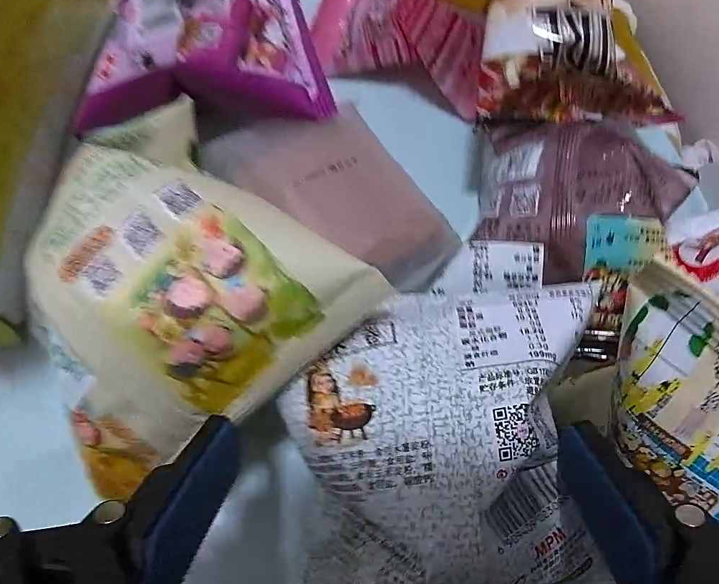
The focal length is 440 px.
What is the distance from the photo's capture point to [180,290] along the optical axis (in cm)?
10.9

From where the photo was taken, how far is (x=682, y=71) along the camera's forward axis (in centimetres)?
69.6

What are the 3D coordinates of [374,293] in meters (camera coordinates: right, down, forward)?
(0.004, 0.000, 0.121)

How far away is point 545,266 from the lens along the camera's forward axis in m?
0.138

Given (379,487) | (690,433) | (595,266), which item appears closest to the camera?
(690,433)

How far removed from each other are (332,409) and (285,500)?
60mm

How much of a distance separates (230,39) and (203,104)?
0.115ft

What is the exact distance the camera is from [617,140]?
0.508 ft

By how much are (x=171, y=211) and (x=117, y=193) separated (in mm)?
22

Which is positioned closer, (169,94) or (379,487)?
(379,487)

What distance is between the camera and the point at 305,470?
0.507ft

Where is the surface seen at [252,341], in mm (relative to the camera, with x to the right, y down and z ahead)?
(-28, 13, 112)

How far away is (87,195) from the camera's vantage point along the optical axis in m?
0.117

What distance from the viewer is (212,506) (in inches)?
3.45

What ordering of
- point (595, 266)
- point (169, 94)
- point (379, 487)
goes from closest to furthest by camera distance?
point (379, 487)
point (595, 266)
point (169, 94)

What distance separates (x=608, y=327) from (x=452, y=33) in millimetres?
160

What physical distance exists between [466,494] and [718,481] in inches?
2.46

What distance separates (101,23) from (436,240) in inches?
10.25

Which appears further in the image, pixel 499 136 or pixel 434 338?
pixel 499 136

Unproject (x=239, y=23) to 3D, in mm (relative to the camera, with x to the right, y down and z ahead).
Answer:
(-53, -114, 157)

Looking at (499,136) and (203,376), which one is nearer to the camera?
(203,376)

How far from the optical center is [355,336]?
126 mm

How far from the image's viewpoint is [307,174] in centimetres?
17.8
